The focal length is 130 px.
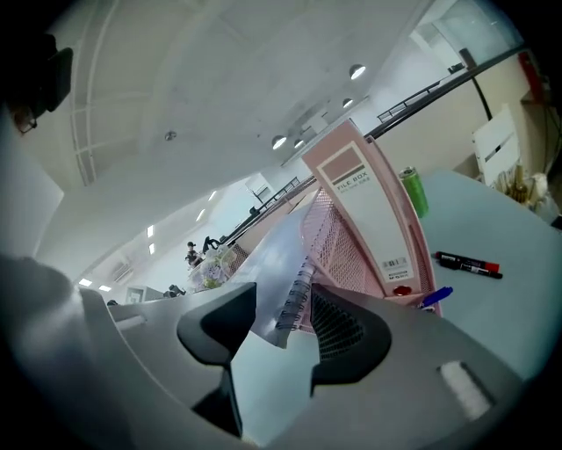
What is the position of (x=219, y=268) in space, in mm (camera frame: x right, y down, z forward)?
(-213, 167, 414)

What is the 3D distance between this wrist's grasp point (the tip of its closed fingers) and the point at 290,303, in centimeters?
2.3

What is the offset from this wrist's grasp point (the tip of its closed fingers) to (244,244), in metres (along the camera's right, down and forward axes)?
(-0.277, 0.137, 0.865)

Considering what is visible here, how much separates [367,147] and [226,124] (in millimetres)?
3963

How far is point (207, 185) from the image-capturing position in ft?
9.904

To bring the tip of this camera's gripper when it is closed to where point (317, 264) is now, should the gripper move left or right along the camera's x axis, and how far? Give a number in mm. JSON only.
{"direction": "right", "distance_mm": 39}

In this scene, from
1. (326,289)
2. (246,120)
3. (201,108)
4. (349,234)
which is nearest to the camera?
(326,289)

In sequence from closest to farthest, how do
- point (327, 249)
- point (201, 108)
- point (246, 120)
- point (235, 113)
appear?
1. point (327, 249)
2. point (201, 108)
3. point (235, 113)
4. point (246, 120)

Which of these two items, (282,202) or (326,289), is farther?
(282,202)

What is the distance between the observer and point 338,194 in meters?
0.128

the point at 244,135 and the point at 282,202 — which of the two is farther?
the point at 244,135

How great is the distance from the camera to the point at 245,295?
0.087 meters

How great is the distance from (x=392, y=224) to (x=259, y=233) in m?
0.800

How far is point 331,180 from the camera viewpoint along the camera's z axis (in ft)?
0.408

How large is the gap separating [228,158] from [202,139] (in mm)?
978

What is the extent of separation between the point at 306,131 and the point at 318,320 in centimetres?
701.5

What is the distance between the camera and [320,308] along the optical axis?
8.6 centimetres

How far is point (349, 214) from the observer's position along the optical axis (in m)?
0.133

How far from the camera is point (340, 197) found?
0.129m

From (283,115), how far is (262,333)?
5.641 m

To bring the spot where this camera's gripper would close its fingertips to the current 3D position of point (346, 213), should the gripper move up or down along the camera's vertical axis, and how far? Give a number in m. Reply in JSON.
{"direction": "up", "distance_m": 0.060}

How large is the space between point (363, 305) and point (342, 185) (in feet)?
0.339

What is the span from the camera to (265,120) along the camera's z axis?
3.802 meters

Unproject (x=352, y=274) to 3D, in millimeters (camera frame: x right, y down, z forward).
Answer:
(76, 60, 127)

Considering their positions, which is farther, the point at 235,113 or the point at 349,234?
the point at 235,113

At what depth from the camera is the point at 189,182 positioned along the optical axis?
8.405 feet

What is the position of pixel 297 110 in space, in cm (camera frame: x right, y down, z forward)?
(59.8, -432.9, 435.5)
